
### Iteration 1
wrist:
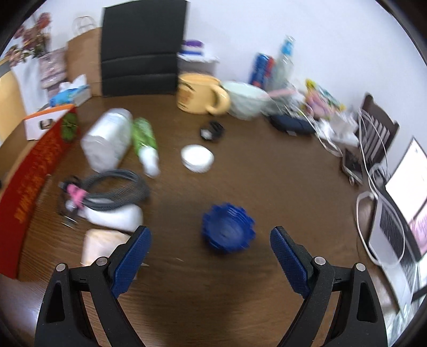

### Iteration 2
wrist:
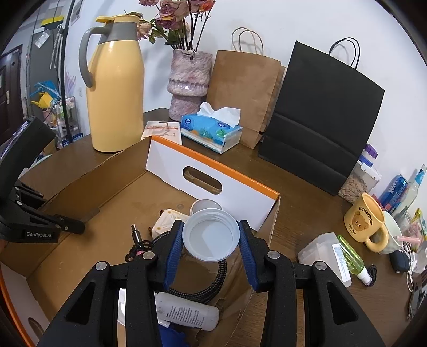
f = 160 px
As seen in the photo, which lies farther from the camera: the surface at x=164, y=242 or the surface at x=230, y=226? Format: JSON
{"result": "surface at x=230, y=226"}
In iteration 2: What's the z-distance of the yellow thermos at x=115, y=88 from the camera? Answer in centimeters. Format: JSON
{"result_cm": 23.3}
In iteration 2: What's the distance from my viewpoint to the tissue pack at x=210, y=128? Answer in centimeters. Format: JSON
{"result_cm": 36.5}
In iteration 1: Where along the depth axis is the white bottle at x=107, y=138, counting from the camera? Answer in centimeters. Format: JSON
{"result_cm": 16.9}
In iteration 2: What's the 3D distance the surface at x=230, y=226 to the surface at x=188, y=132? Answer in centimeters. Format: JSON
{"result_cm": 33.1}
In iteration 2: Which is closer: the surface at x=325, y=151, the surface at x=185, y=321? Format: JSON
{"result": "surface at x=185, y=321"}
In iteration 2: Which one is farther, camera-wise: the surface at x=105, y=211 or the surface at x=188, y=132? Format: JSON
{"result": "surface at x=188, y=132"}
